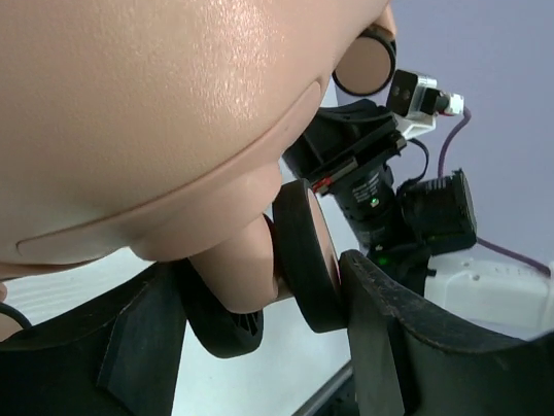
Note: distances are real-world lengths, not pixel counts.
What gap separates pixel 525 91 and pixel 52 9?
81.7 cm

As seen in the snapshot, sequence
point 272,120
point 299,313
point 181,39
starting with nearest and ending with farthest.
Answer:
point 181,39 < point 272,120 < point 299,313

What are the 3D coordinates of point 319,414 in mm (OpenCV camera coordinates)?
(56, 269, 519)

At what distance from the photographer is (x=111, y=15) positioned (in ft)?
0.241

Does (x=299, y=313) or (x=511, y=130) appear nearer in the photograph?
(x=299, y=313)

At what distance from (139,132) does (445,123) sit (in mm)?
788

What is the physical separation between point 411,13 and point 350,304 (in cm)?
83.9

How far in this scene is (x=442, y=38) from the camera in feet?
2.547

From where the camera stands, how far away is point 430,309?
0.088 m

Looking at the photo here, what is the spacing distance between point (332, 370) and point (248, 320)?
1.638 feet

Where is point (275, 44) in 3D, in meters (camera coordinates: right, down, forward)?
(0.000, -0.038, 0.094)

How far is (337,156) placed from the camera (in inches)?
13.96

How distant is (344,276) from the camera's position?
0.132 m

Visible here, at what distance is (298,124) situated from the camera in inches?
4.51

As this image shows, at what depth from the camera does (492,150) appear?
2.404 feet

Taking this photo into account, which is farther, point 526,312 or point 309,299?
point 526,312

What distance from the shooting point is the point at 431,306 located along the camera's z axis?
9.0 centimetres

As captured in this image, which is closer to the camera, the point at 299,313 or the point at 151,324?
the point at 151,324

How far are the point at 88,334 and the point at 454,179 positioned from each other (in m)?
0.360

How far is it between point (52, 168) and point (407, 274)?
371 mm

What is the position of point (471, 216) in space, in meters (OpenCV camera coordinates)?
(0.179, 0.008, 0.368)

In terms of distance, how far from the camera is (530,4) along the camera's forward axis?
70.2cm

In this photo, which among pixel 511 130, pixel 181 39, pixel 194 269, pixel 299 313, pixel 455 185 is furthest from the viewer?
pixel 511 130
